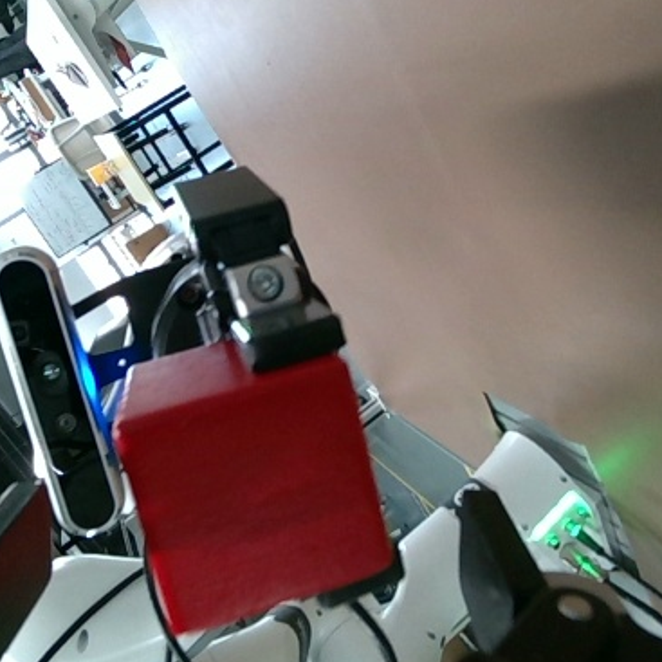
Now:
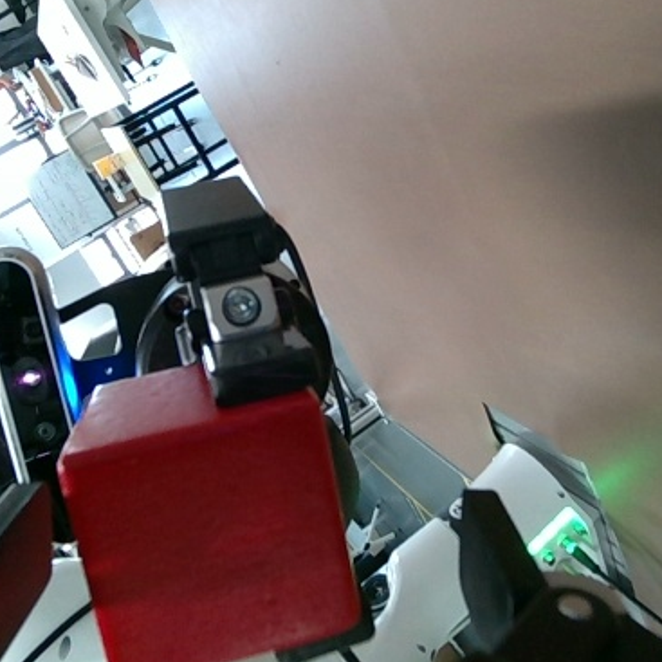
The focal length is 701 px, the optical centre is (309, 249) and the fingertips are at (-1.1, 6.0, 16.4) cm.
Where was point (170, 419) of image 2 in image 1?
[211, 386]
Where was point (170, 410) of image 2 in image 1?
[209, 378]
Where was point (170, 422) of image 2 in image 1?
[212, 389]
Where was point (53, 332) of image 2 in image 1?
[69, 327]
